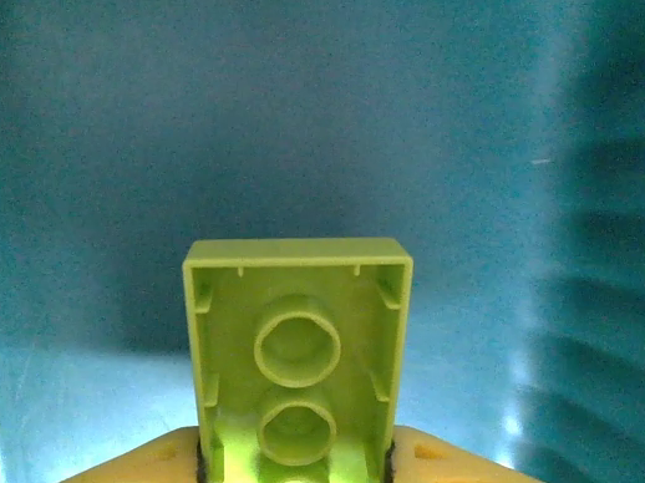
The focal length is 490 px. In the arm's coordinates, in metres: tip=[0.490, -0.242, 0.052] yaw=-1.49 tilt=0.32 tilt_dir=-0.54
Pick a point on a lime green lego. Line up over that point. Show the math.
Lime green lego: at (298, 320)
Where the gripper would land: (293, 454)
Offset right in the image ~ -0.001 m
Offset up in the image ~ 0.028 m
Image right, in the arm's axes = (cos(yaw), sin(yaw)) = (cos(-1.49), sin(-1.49)) = (0.081, -0.997)
Image up, in the arm's axes = (-sin(yaw), cos(yaw)) = (0.997, 0.081)
Move = offset right * image right + offset up * image up = -0.001 * (0.081, -0.997) + 0.028 * (0.997, 0.081) = (0.028, 0.003) m
Goal = tip + move = (0.490, -0.242) + (0.028, 0.003) = (0.518, -0.239) m
Length of the move = sqrt(0.028**2 + 0.003**2) = 0.028 m
Lined up to begin with (within 0.02 m)? 0.028 >= 0.02, so no
